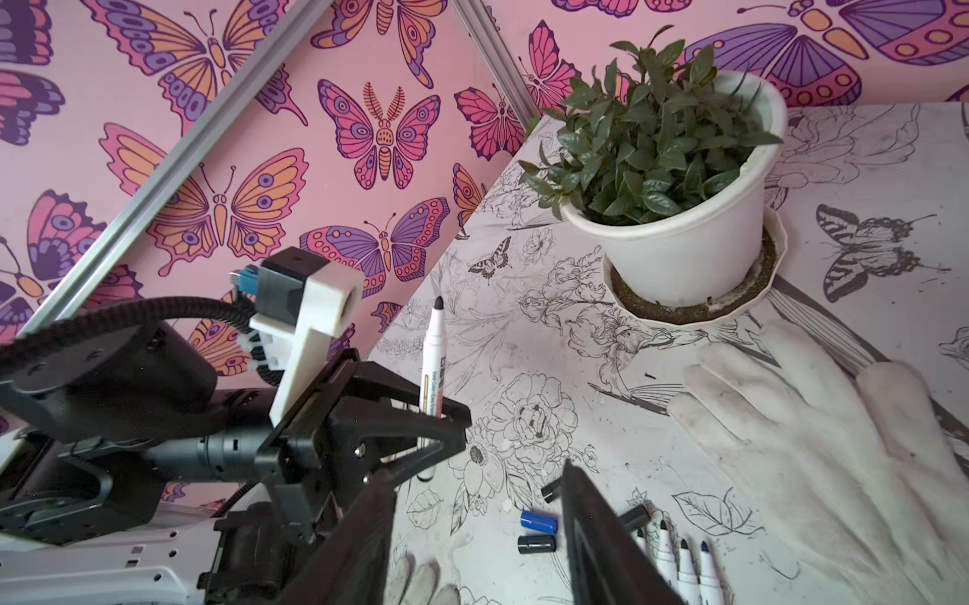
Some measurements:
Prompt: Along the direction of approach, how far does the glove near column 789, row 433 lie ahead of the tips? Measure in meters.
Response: About 0.124 meters

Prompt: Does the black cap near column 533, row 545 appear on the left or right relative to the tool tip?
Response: Right

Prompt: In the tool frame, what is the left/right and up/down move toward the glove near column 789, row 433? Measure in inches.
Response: 9.2 inches right and 4.4 inches down

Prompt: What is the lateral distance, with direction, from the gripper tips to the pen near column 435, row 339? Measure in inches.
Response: 1.0 inches left

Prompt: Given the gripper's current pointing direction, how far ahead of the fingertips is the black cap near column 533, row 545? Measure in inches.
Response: About 4.9 inches

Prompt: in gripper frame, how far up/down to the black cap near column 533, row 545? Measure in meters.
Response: 0.248 meters down

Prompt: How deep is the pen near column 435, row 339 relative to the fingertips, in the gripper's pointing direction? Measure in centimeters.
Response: About 10.0 centimeters

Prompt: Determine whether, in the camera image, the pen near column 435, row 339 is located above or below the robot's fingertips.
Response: Above

